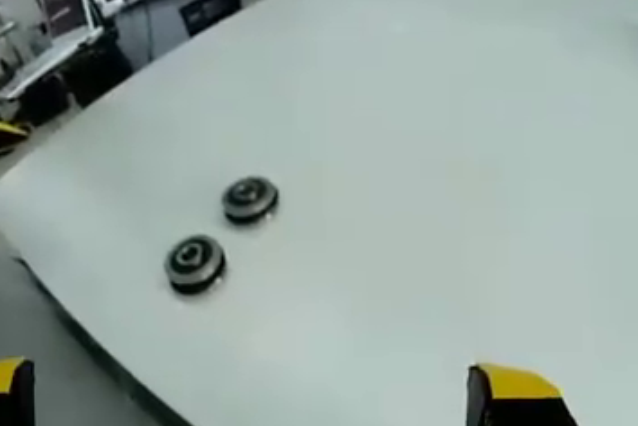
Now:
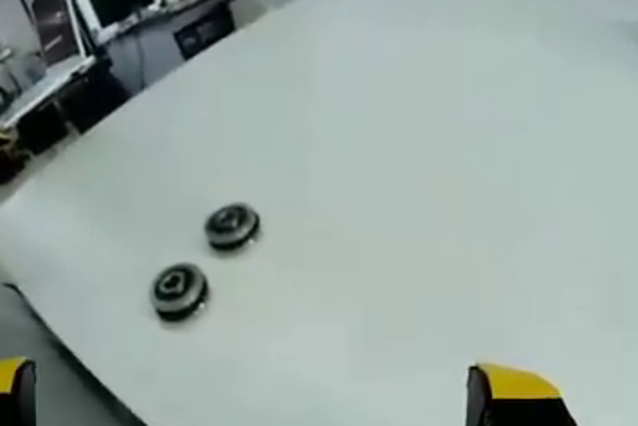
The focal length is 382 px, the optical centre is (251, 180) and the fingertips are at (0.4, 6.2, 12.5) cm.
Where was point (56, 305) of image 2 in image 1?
[64, 281]
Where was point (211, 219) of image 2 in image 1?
[229, 191]
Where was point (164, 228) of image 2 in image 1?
[176, 202]
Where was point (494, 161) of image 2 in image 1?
[508, 149]
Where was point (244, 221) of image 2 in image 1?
[262, 194]
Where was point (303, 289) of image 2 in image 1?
[323, 266]
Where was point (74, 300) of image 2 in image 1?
[83, 276]
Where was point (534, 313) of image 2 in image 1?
[541, 308]
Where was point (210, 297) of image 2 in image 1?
[227, 271]
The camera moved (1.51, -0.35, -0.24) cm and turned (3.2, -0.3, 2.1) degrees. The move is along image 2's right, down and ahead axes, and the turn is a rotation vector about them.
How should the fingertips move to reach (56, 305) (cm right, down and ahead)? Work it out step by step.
Match in image 1: (64, 281)
Lens distortion: too large to triangulate
Depth: about 30.5 cm
Right of the camera: about -17.9 cm
Down from the camera: about 11.5 cm
From the fingertips = (right, down, depth) - fingertips = (-17.9, 11.5, 30.5) - (0.4, 6.2, 12.5) = (-18.3, 5.3, 18.0) cm
Would closing now pinch that exact spot? no
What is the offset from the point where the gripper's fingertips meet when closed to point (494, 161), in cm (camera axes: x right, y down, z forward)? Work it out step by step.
Match in image 1: (508, 149)
Lens distortion: too large to triangulate
Depth: about 26.6 cm
Right of the camera: about 19.8 cm
Down from the camera: about -1.6 cm
From the fingertips = (right, down, depth) - fingertips = (19.8, -1.6, 26.6) - (0.4, 6.2, 12.5) = (19.4, -7.8, 14.1) cm
Would closing now pinch that exact spot? no
